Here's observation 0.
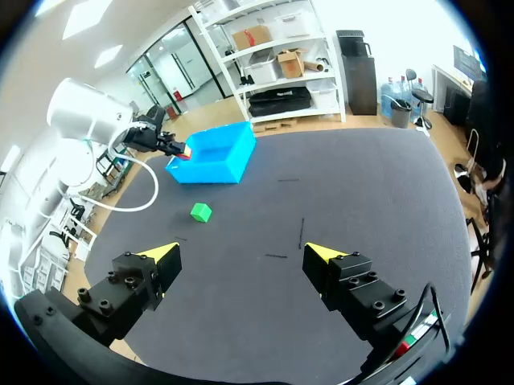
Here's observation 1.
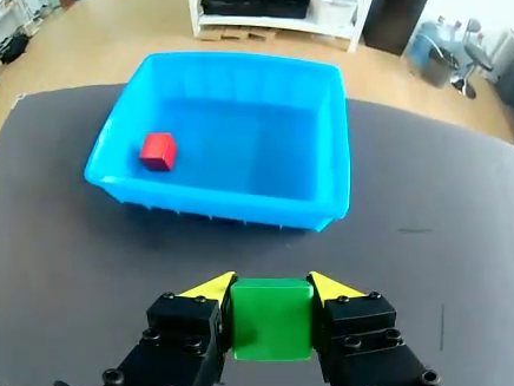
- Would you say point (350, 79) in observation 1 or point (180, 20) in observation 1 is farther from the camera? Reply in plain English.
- Point (180, 20) in observation 1 is deeper.
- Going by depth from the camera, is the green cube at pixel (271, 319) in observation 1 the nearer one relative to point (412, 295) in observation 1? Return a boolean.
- true
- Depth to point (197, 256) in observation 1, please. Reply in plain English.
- The depth is 0.232 m.
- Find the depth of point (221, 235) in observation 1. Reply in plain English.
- 0.240 m or so.
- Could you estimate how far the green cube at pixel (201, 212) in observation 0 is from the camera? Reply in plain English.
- The camera is 0.348 m from the green cube at pixel (201, 212) in observation 0.
